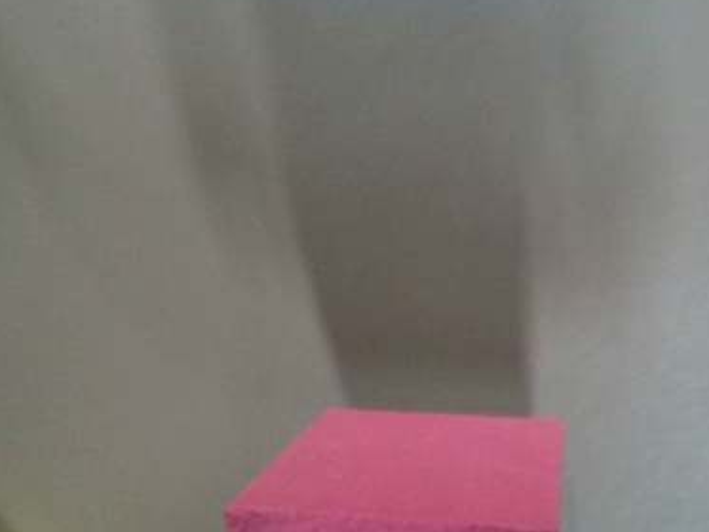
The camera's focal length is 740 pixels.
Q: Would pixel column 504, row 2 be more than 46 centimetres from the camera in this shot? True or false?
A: False
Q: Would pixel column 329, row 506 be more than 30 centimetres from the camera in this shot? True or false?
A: False
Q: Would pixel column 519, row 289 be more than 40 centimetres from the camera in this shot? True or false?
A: False
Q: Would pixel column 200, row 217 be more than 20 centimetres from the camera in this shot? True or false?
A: True
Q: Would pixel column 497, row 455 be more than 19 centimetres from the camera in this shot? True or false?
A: False
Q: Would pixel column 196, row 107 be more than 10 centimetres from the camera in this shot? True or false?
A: True
